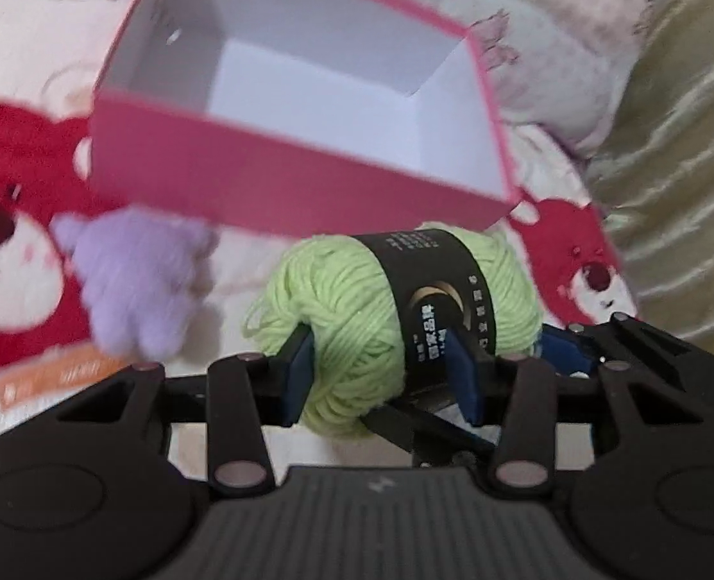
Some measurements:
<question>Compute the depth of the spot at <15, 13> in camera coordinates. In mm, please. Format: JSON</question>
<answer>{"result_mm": 290}</answer>
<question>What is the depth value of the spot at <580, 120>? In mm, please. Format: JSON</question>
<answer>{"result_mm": 563}</answer>
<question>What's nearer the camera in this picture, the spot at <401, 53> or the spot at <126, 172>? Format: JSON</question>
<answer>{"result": "spot at <126, 172>"}</answer>
